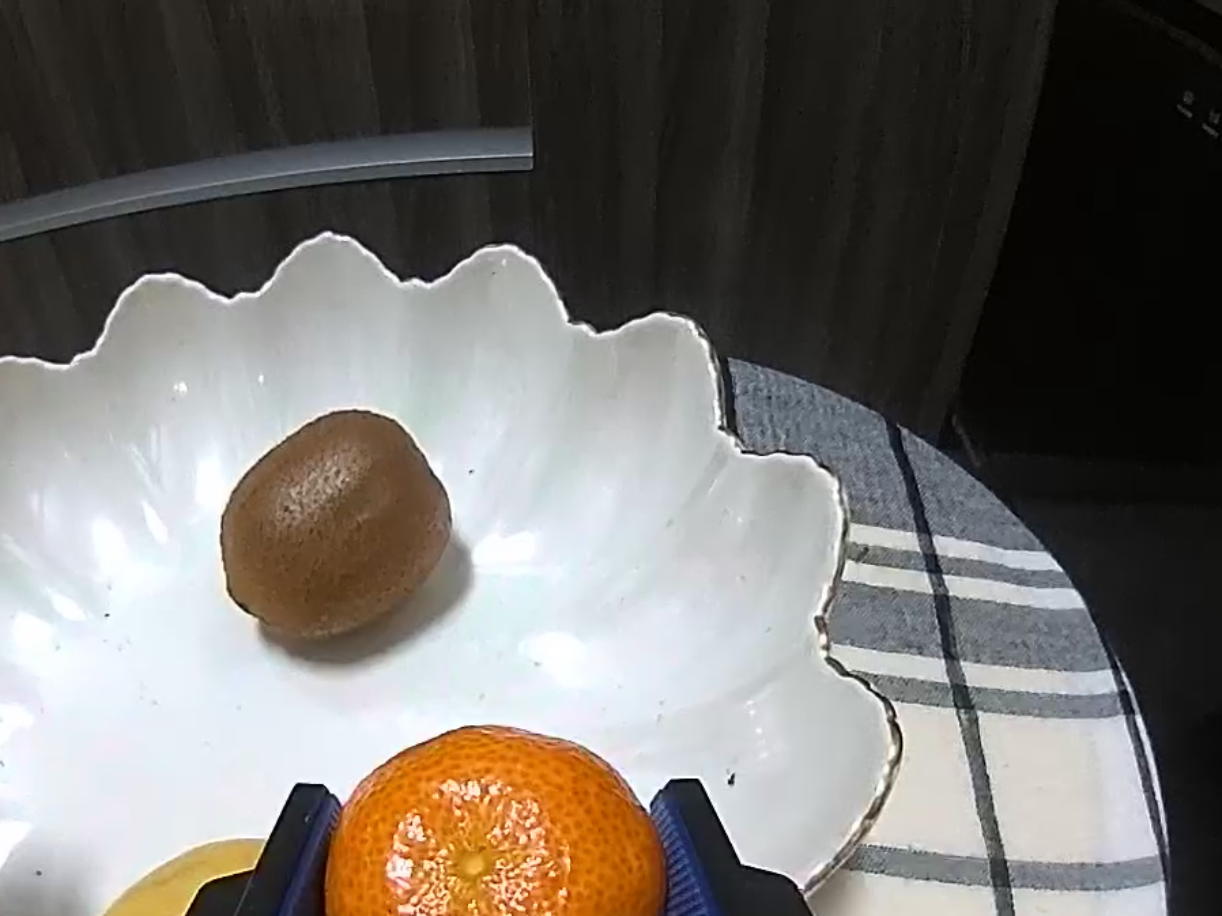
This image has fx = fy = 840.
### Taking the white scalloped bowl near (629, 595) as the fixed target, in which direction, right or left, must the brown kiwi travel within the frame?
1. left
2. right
2

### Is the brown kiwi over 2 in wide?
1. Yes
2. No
1

